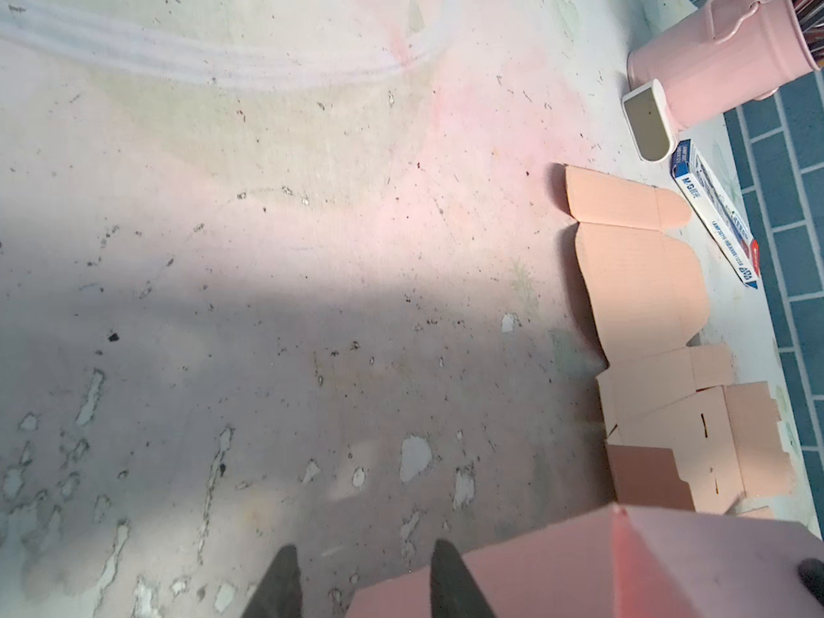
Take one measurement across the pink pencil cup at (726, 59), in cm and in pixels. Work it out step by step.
True span: about 8.7 cm
Edges: (698, 9), (749, 99)
Apparent span = sqrt((749 - 698)^2 + (99 - 9)^2) = 103 px
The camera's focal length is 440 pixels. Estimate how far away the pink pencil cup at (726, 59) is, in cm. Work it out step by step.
Depth = focal length * true span / apparent span = 440 * 8.7 / 103 = 37.2 cm
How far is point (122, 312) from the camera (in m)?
0.150
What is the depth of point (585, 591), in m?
0.094
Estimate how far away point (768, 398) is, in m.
0.407
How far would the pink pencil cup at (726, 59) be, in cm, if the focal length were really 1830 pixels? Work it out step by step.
Depth = focal length * true span / apparent span = 1830 * 8.7 / 103 = 154.6 cm
